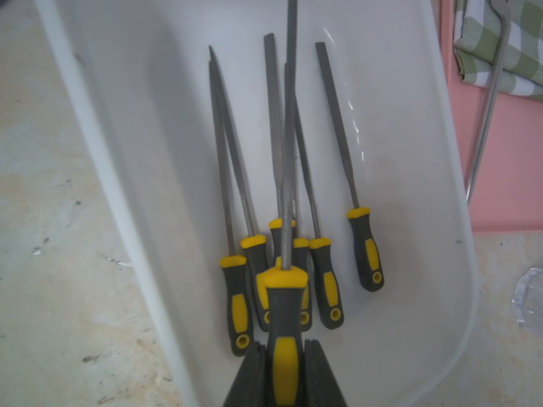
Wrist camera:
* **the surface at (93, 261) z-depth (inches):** 5.5
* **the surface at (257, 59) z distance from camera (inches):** 6.1
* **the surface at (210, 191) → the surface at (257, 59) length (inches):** 3.5
